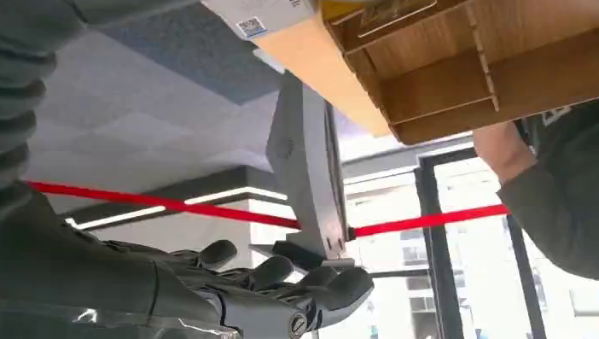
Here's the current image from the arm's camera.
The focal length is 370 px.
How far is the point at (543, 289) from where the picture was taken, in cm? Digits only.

318.6

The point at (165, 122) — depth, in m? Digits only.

2.430

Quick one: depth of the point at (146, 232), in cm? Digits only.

412.3

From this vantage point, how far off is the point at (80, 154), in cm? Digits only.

287.7

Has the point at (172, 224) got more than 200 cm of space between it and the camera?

yes

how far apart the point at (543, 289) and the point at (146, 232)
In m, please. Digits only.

3.936

